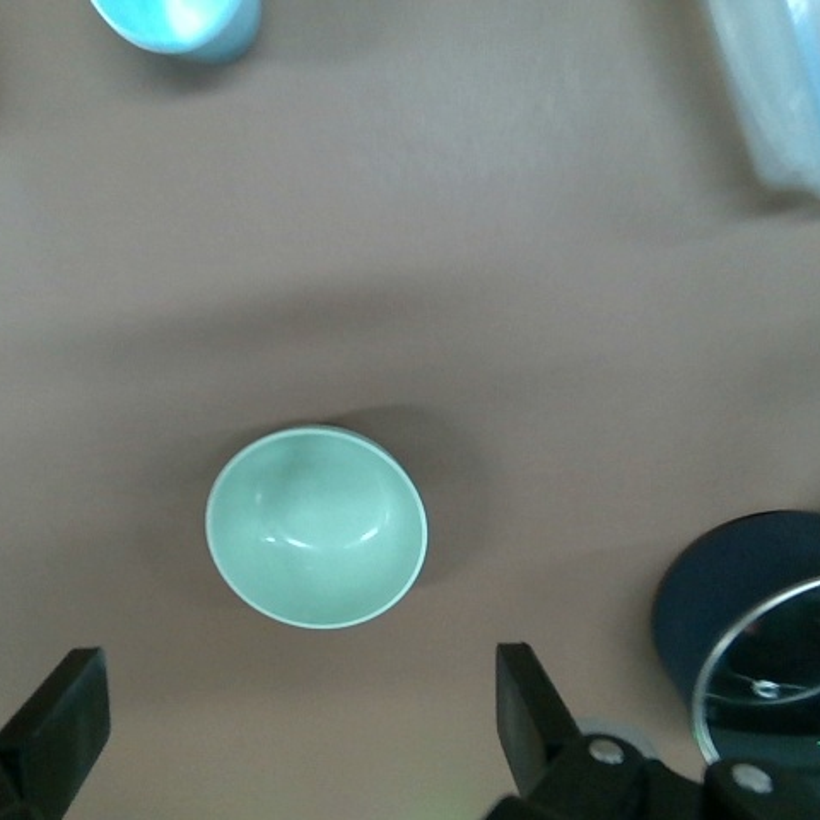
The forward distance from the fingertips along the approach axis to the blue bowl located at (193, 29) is 22 centimeters.
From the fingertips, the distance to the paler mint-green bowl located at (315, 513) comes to 29 centimeters.
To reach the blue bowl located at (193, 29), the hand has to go left.
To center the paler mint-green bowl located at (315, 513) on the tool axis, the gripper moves 1 centimeter to the left and 4 centimeters down.
